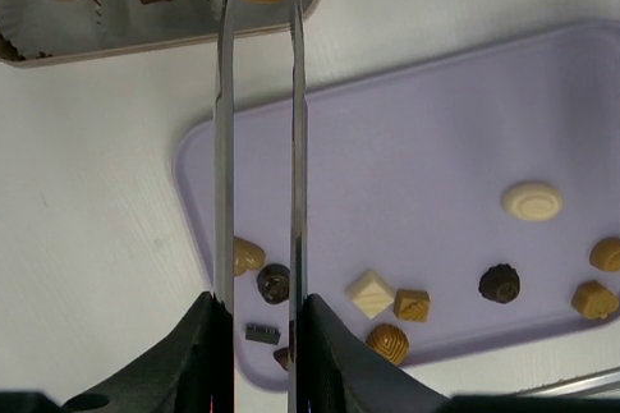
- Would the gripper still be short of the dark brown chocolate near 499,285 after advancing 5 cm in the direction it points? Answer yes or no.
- Yes
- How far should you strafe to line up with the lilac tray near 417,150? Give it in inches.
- 4.0 in to the right
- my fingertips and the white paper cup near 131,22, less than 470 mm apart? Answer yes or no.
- Yes
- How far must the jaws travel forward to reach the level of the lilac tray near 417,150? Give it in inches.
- Around 7.2 in
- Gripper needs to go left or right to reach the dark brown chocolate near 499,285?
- Right
